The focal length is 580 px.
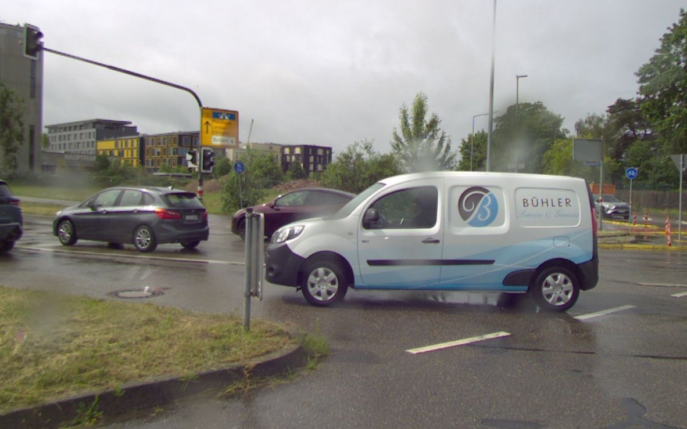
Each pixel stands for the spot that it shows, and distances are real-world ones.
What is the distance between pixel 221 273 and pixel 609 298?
251 inches

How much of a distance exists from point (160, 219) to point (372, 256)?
762cm

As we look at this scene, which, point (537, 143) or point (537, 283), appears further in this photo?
point (537, 143)

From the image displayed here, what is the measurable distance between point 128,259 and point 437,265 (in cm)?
738

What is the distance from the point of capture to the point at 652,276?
36.0ft

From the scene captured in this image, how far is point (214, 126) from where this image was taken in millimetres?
23062

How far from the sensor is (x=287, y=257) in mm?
7600

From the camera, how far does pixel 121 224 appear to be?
14.0m

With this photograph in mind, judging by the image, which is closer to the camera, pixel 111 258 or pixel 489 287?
pixel 489 287

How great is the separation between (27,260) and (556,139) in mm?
76932

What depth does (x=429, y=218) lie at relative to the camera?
25.5ft

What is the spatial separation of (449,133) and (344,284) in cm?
2274

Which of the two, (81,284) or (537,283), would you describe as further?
(81,284)

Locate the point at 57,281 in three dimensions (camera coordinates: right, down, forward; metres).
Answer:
(-4.40, 0.99, 8.92)

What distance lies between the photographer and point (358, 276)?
7544mm

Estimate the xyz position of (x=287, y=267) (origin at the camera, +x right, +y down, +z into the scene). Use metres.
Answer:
(-0.72, 0.67, 7.58)

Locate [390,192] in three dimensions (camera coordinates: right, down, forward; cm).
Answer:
(63, -29, 767)

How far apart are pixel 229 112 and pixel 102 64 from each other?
537 centimetres

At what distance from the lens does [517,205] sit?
302 inches

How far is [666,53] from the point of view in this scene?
2201 inches

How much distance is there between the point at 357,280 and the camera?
759 cm

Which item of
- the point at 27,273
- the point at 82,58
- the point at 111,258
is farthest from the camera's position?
the point at 82,58

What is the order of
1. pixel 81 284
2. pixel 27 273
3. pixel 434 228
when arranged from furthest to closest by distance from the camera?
pixel 27 273 > pixel 81 284 > pixel 434 228
